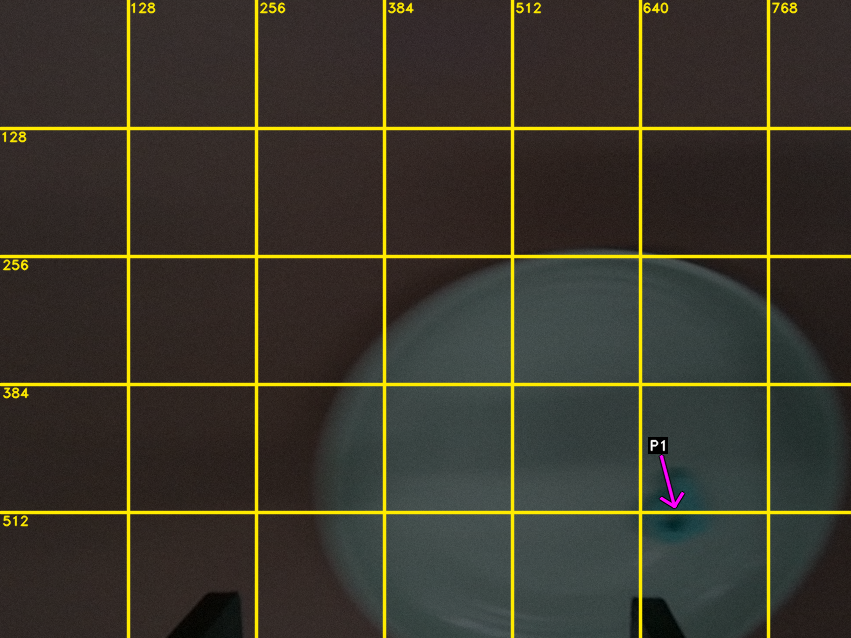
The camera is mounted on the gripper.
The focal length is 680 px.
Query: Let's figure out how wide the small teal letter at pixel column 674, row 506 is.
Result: 29 millimetres
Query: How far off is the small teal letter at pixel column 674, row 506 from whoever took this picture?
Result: 281 millimetres
